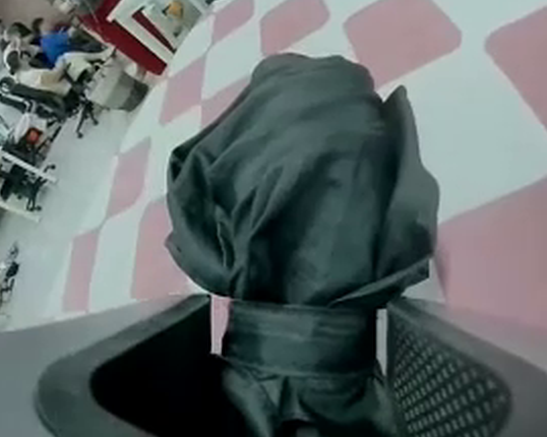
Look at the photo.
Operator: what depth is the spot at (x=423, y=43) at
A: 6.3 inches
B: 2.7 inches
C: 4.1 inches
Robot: A
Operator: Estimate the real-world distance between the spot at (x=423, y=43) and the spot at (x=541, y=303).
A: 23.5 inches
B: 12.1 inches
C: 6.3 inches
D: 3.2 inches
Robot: C
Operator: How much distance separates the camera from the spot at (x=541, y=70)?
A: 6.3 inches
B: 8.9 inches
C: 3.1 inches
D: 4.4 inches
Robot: D
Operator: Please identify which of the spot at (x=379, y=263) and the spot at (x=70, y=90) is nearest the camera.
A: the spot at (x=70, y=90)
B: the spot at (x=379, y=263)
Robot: B
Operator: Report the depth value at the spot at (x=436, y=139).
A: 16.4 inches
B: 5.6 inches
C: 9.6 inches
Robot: B
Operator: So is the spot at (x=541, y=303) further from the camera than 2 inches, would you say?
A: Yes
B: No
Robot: A
